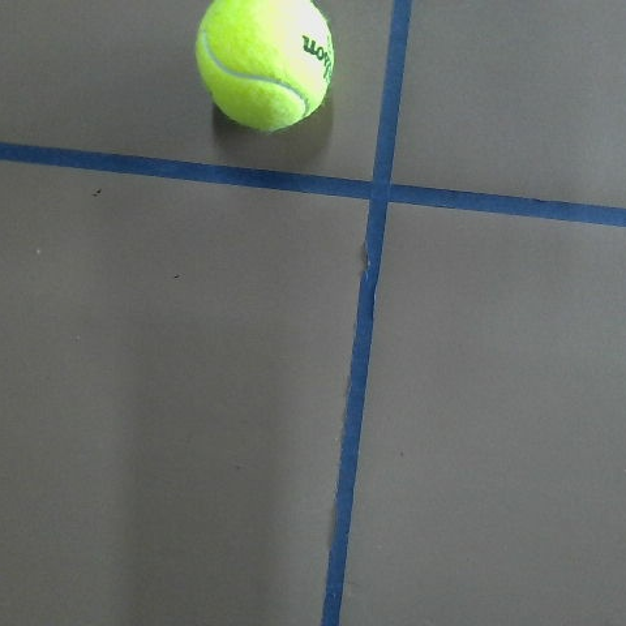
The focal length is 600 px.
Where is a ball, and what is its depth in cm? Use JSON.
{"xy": [264, 51], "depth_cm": 27.1}
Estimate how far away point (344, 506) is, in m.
0.347
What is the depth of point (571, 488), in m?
0.343
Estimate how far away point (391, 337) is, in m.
0.342
